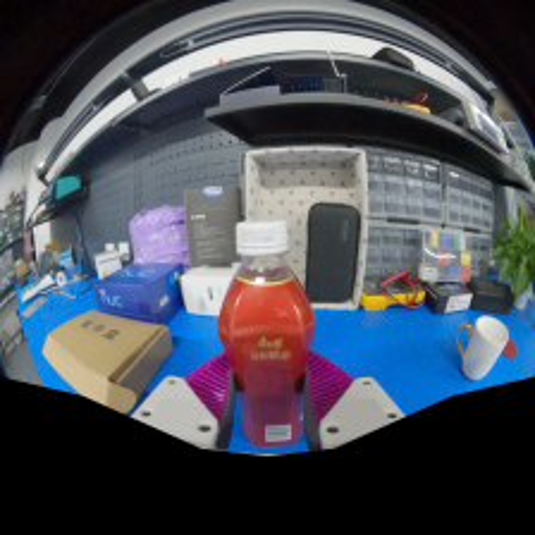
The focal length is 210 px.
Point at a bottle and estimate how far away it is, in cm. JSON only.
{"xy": [266, 326], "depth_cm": 9.5}
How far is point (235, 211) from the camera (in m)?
0.492
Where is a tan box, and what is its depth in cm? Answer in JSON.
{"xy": [108, 359], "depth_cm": 19.6}
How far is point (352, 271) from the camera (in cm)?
42.3
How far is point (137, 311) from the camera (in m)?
0.379
